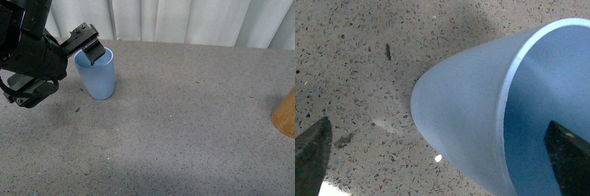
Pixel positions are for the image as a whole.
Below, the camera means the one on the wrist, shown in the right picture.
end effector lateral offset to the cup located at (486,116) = Right 1.4 centimeters.
